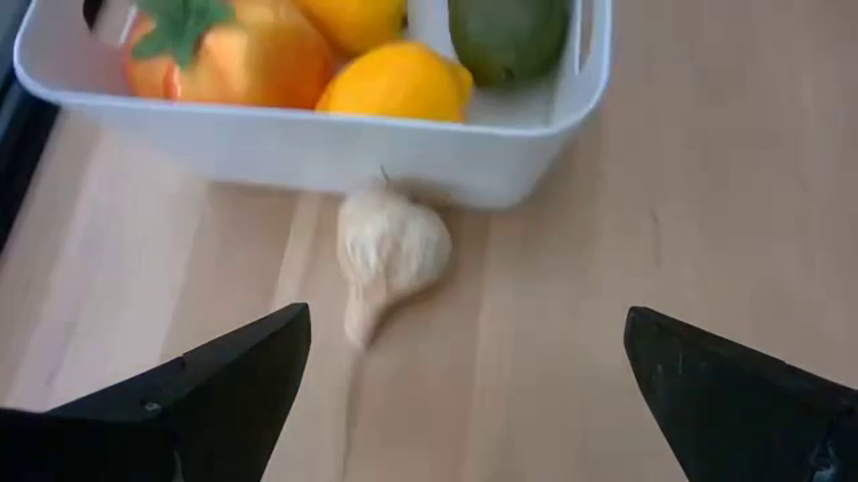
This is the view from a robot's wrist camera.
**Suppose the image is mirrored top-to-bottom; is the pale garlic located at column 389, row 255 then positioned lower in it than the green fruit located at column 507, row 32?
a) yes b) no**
b)

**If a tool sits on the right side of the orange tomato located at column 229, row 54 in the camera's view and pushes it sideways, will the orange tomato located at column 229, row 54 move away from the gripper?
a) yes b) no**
a)

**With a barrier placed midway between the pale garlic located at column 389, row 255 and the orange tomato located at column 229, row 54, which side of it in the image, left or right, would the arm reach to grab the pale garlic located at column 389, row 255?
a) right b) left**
a)

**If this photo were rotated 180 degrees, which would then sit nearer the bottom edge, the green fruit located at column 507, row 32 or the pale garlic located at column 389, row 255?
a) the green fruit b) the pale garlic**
a)

